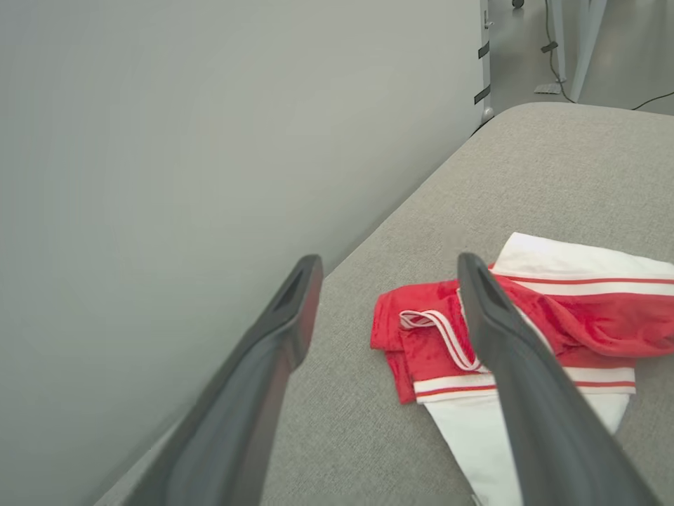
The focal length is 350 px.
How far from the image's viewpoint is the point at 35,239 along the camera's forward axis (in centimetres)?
38.4

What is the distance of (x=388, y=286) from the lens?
0.372 m

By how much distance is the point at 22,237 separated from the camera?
1.235ft

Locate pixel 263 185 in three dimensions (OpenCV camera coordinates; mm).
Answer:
(-106, -99, 513)

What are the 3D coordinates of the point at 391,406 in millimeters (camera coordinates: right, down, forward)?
(45, 126, 280)

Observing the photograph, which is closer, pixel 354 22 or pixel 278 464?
pixel 278 464

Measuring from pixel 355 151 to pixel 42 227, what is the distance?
424mm

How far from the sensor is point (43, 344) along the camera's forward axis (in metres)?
0.431

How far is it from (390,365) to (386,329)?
0.101 ft

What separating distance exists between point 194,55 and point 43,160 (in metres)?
0.188

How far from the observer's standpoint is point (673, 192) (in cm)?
32.3

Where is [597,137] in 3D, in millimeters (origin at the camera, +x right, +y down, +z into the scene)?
(357, -159, 423)

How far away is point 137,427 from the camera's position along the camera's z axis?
1.841 ft

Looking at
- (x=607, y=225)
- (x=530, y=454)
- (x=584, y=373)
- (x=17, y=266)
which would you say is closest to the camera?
(x=530, y=454)

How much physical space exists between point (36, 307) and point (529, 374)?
0.513 metres

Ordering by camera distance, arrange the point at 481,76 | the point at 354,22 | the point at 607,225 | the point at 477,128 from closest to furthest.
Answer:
the point at 607,225
the point at 354,22
the point at 481,76
the point at 477,128

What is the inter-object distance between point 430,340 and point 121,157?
0.380m

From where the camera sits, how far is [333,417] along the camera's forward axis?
292 millimetres

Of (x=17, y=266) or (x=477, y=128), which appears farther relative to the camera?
(x=477, y=128)

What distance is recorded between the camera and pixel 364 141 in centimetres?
58.8

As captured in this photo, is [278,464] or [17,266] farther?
[17,266]

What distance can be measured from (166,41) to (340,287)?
327 millimetres

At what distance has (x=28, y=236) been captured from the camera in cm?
37.9
